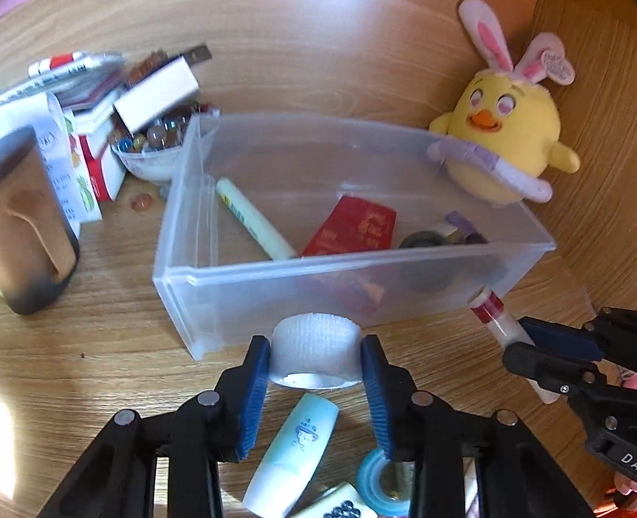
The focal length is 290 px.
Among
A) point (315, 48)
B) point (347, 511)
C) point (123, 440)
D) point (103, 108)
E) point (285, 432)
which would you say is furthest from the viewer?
point (315, 48)

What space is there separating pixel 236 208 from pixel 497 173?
0.846ft

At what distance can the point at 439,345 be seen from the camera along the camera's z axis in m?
0.18

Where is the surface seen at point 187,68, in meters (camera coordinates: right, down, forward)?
(-0.109, -0.162, 0.186)

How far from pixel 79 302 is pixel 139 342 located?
0.219ft

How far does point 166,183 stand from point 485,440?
0.29 m

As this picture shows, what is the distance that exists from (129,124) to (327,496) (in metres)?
0.30

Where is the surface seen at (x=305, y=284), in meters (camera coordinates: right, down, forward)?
(-0.006, 0.011, 0.122)

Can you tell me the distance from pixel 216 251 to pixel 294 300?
3.92 inches

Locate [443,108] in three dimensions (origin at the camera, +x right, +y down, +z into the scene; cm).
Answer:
(18.1, -22.2, 35.2)

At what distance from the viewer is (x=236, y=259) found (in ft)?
0.67

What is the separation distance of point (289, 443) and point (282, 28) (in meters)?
0.35

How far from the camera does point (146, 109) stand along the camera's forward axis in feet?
0.63

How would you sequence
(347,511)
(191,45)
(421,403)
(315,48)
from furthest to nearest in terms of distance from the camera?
(315,48)
(191,45)
(347,511)
(421,403)

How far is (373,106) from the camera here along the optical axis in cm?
33.4

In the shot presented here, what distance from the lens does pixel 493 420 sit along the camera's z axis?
63mm

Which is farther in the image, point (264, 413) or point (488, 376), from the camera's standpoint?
point (488, 376)

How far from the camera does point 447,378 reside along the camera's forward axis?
0.17m

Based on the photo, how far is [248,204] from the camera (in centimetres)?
21.9

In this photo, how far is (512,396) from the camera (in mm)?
160

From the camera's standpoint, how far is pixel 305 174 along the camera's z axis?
264mm

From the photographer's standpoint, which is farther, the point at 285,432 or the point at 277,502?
the point at 285,432

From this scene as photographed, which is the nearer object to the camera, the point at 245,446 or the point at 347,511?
the point at 245,446
